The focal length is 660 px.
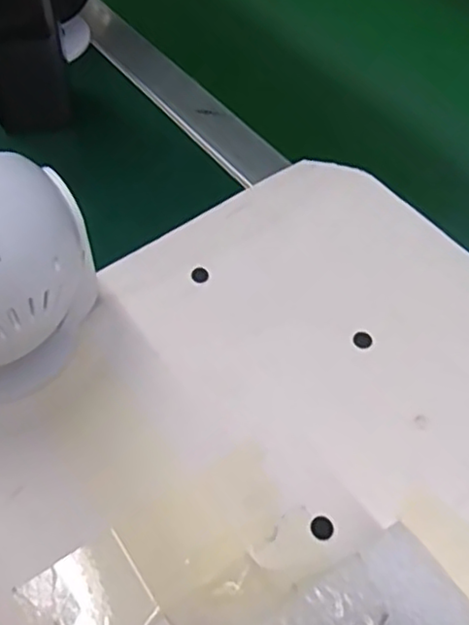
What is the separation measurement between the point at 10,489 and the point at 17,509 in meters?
0.011

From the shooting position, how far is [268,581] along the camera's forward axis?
0.983ft

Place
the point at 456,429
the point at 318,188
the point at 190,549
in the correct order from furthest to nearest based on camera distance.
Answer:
the point at 318,188
the point at 456,429
the point at 190,549

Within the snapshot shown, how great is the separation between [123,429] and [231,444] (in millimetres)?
56

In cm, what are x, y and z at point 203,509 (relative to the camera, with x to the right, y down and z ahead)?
(-1.5, 9.1, 32.0)

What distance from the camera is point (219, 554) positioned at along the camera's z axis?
1.009 feet

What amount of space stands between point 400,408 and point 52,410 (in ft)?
0.595

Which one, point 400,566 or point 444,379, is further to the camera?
point 444,379

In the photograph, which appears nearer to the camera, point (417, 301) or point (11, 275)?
point (11, 275)

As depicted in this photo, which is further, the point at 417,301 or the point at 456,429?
the point at 417,301

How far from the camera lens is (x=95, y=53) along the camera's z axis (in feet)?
1.790

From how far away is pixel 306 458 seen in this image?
0.338 metres

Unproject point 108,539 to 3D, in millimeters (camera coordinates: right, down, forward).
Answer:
(-58, 102, 309)

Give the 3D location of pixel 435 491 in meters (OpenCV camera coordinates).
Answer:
(0.095, 0.084, 0.329)

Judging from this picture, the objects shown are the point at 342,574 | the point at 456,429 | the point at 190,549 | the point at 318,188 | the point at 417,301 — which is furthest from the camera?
the point at 318,188

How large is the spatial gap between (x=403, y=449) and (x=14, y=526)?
19.1 cm

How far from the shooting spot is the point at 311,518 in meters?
0.320

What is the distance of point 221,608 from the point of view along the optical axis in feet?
0.962

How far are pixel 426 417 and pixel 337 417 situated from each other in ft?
0.150

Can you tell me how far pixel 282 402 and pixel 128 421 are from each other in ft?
0.266

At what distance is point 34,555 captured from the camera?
30.4cm

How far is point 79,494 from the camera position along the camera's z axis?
1.059 feet

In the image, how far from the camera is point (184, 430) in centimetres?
34.5
